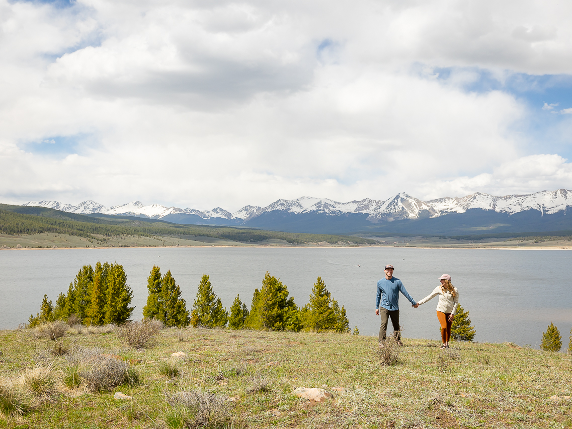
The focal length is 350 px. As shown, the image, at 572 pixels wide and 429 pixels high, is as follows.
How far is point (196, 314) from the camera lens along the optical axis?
1617 inches

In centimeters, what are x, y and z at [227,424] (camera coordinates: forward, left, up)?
(520, 86, -310)

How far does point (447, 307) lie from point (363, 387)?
5.61 meters

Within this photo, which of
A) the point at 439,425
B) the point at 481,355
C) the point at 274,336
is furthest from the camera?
the point at 274,336

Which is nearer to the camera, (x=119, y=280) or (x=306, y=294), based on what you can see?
(x=119, y=280)

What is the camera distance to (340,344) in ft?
43.9

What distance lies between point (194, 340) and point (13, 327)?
44.4 metres

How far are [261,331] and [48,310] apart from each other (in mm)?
35703

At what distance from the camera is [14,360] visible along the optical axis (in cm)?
946

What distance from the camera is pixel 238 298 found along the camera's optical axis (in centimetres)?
4328

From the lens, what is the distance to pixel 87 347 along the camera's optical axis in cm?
1053

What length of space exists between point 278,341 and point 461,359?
6.78 metres

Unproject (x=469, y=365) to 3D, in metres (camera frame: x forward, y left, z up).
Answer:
(9.50, -4.91, -4.08)

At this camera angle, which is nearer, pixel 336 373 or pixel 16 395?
pixel 16 395

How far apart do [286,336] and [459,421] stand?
1200 centimetres

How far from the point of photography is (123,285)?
138 ft

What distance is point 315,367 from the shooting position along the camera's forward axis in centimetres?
906

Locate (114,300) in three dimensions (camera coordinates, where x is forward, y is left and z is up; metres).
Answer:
(40.18, 19.46, -9.89)

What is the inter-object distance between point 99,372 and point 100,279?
3905 cm

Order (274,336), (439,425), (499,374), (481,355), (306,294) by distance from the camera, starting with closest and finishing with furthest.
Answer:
(439,425) → (499,374) → (481,355) → (274,336) → (306,294)

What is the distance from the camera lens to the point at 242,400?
633 centimetres

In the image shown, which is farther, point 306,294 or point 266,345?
point 306,294

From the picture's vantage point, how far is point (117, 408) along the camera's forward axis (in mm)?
5894
